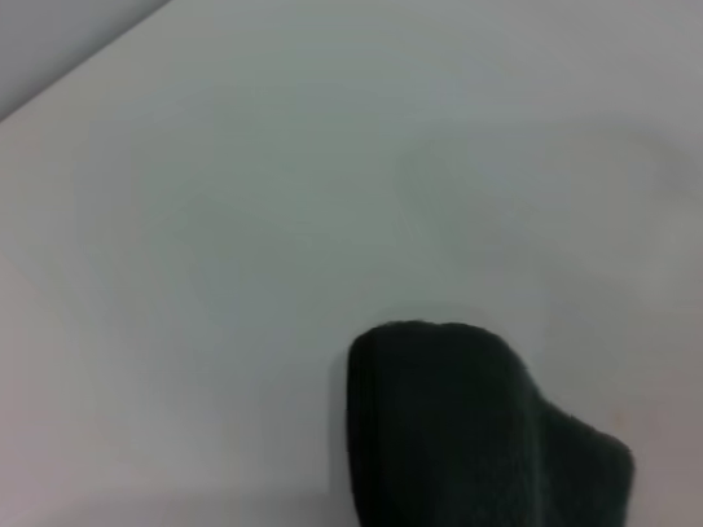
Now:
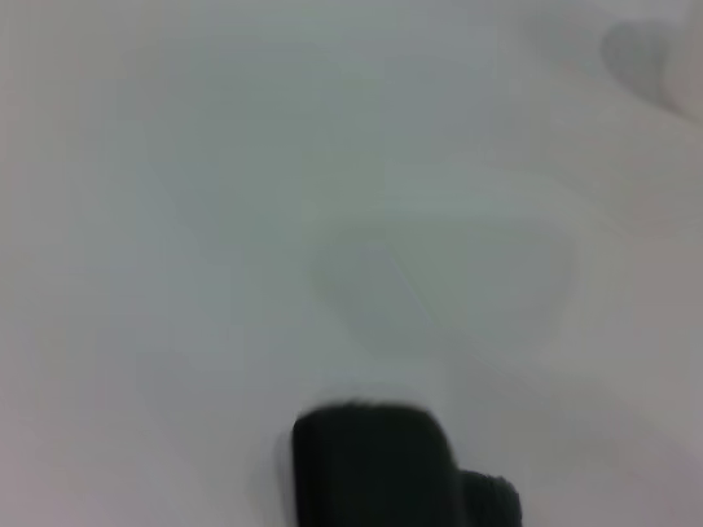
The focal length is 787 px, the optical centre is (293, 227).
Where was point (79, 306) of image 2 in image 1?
out of view
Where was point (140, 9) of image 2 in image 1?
[154, 178]
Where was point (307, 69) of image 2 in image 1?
[388, 270]
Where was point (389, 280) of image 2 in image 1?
out of view
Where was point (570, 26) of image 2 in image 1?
out of view
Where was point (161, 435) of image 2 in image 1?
out of view
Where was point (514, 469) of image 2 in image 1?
out of view
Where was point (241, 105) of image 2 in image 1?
[294, 345]
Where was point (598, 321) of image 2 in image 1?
out of view
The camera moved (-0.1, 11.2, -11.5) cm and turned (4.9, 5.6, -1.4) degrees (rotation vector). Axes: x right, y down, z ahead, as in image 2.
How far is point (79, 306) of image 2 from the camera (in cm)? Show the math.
In image 1: out of view, so can't triangulate
Depth ≈ 28.0 cm
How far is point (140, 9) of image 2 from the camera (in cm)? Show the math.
In image 1: (154, 178)
Lens distortion: small
Corrected for the turn = (154, 178) rotated by (-4.9, -5.6, 1.4) degrees = (74, 241)
Disparity in y = 241 - 9 = 232 px
Pixels from centre = 241 - 227 = 14 px
Depth = (focal length × move down - pixels from centre × move ahead) / disparity = (787 × 11.2 - 14 × (-11.5)) / 232 = (8814.4 - (-161)) / 232 = 8975.4 / 232 = 38.7 cm
